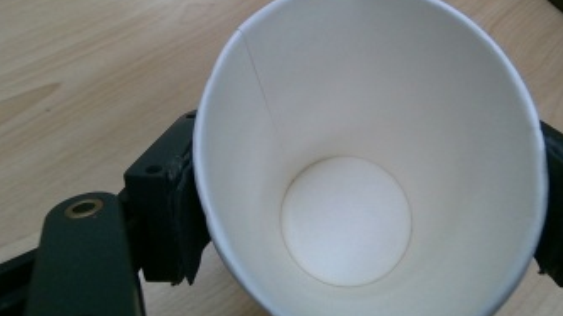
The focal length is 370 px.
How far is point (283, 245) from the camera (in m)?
0.129
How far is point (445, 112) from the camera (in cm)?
9.7
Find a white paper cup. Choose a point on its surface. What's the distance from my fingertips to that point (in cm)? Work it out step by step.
Where the fingertips would meet: at (348, 129), depth ≈ 11.2 cm
White paper cup: at (369, 152), depth ≈ 15.1 cm
Forward = object depth − fingertip depth = 15.1 − 11.2 = 3.9 cm
Right of the fingertips ≈ 1.2 cm
Down from the fingertips ≈ 1.0 cm
Total distance = √(forward² + right² + down²) = √(3.9² + 1.2² + 1.0²) = 4.2 cm
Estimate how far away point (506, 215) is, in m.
0.078
